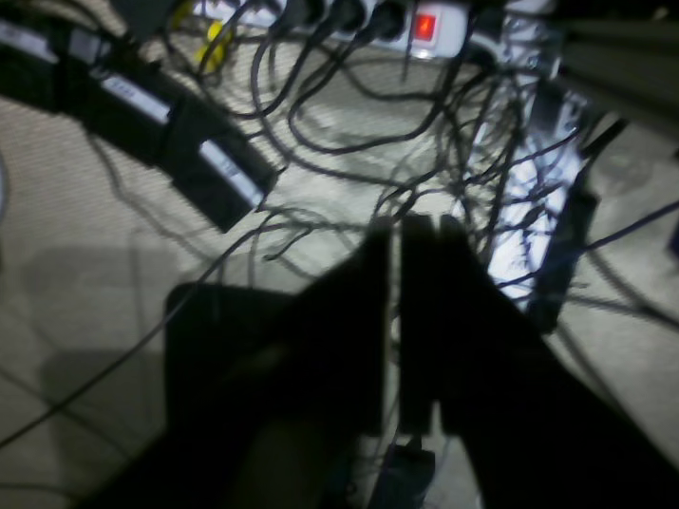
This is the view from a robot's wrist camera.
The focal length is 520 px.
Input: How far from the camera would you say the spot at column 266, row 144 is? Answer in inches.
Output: ~27.4 inches
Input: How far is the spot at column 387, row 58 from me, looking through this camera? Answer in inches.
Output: ~24.7 inches
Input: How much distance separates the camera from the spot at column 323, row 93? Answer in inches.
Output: ~25.8 inches
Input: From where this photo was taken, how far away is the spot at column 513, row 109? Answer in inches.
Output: ~23.6 inches
